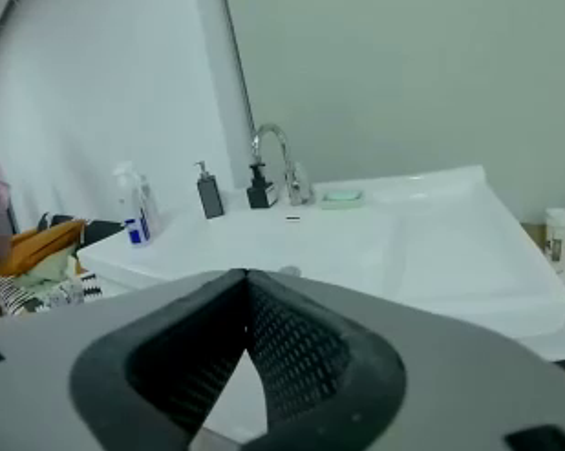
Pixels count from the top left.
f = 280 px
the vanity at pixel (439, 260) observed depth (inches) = 17.5
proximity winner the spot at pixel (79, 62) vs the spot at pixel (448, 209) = spot at pixel (448, 209)
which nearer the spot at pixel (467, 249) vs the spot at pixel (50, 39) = spot at pixel (467, 249)
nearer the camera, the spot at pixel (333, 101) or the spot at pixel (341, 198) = spot at pixel (341, 198)
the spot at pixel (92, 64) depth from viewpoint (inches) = 41.6
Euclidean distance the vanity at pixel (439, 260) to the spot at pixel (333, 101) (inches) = 25.6
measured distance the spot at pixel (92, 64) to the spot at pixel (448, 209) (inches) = 63.9
